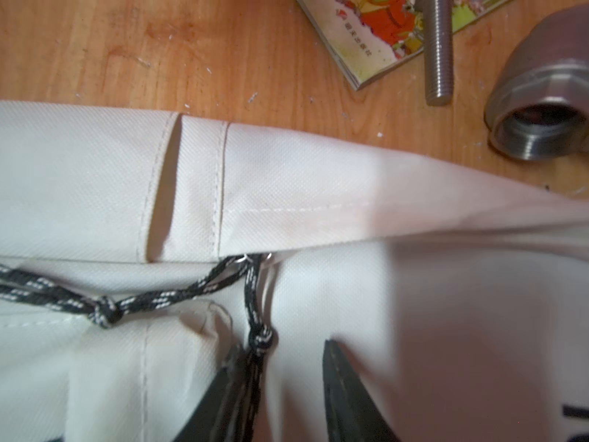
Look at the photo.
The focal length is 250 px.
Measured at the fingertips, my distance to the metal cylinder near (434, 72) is 15.3cm.
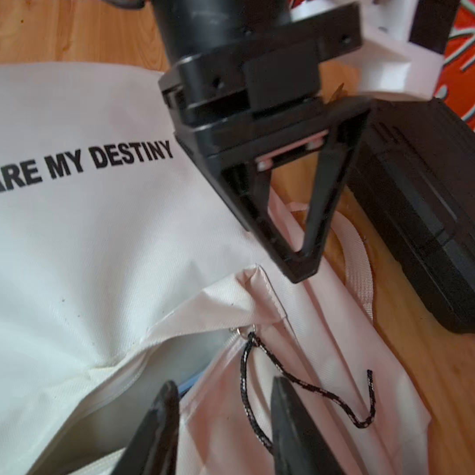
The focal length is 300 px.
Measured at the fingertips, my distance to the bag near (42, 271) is 12.6cm.
